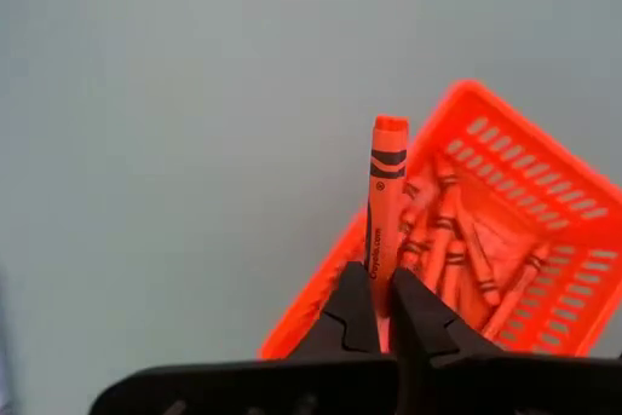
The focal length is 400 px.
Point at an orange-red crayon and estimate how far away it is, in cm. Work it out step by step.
Location: (391, 127)
Edge pixels: (377, 312), (391, 116)
Size in pixels = √((391 − 377)² + (312 − 116)²) = 196 px
Physical size ≈ 4.4 cm
Depth = focal length × physical size ÷ size in pixels = 400 × 4.4 ÷ 196 = 9.0 cm
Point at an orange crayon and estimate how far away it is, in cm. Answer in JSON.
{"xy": [455, 249], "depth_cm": 21.4}
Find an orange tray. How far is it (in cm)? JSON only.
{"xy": [539, 197], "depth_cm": 20.6}
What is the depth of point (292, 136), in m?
0.222
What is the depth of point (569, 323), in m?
0.180
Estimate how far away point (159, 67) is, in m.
0.220
